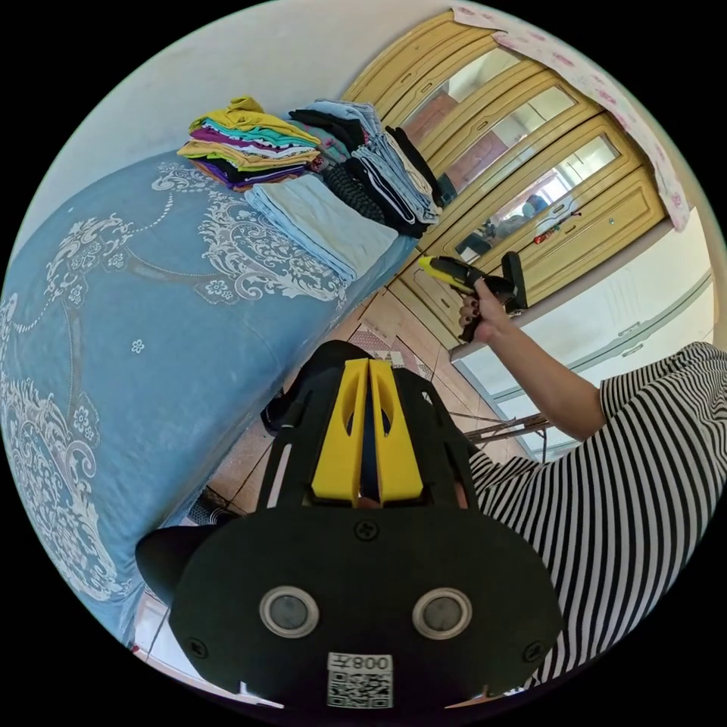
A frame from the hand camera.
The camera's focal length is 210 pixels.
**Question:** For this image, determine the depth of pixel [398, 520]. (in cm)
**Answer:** 5.0

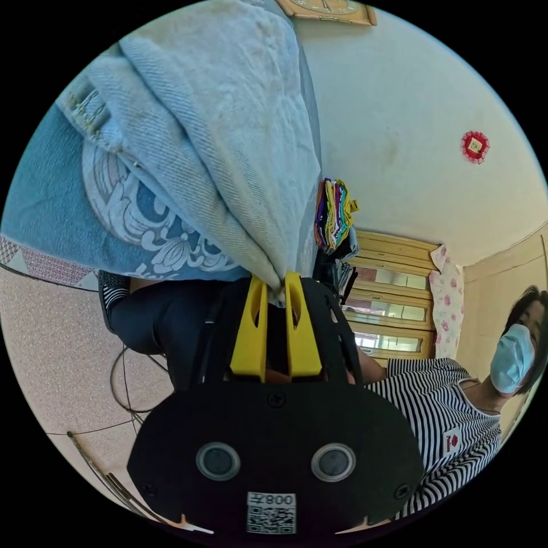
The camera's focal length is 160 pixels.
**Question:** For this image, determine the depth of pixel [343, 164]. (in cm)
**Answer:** 112.8

